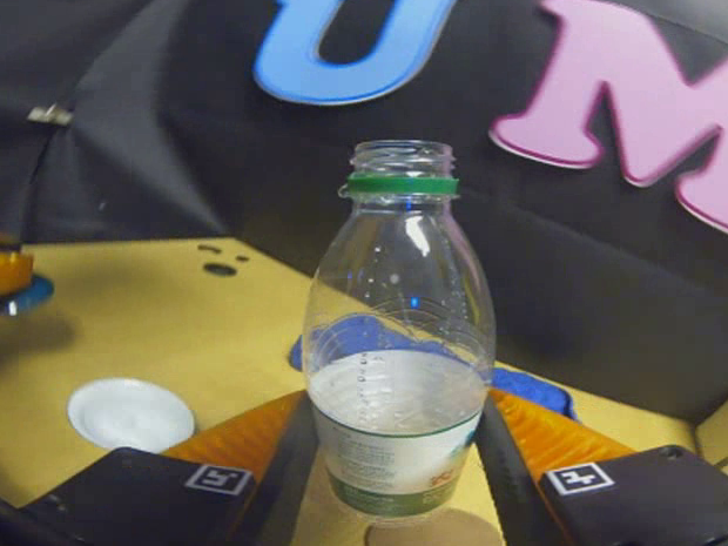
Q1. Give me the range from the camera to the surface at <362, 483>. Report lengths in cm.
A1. Estimated at 12 cm.

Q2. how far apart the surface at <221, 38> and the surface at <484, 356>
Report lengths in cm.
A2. About 54 cm, straight-line.

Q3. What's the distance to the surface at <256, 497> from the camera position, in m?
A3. It's roughly 0.07 m from the lens.

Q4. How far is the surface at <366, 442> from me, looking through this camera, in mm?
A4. Maybe 106 mm.

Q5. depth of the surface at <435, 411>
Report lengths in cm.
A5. 10 cm, roughly.

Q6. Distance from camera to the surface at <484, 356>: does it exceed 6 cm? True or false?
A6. true

